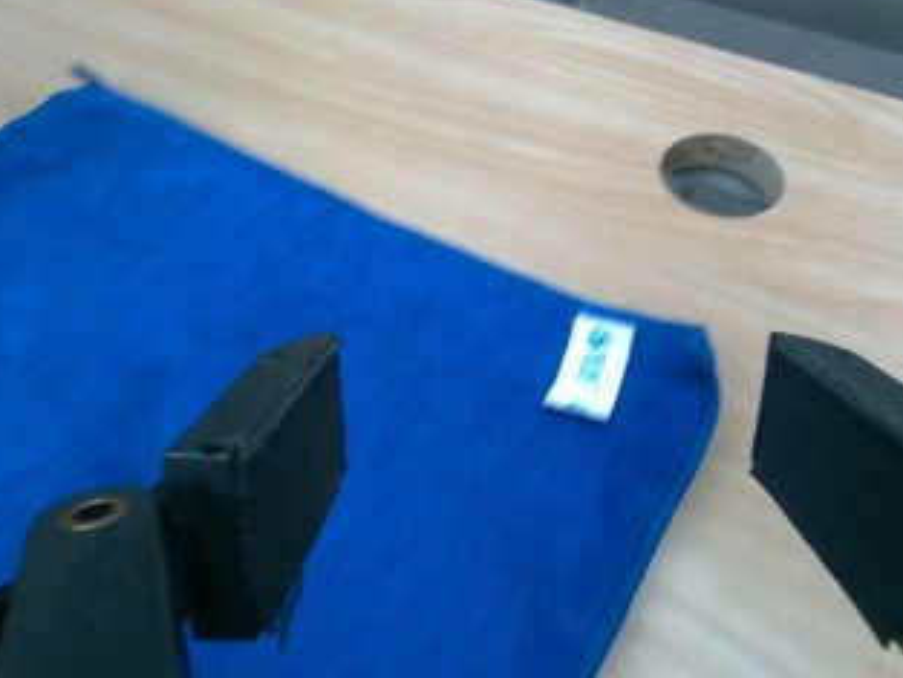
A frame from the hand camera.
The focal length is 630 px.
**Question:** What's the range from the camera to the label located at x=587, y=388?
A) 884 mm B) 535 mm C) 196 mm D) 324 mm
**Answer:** C

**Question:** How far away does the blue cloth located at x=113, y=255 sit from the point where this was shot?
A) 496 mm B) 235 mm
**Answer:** B

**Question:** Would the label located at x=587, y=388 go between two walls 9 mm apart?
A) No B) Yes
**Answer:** A

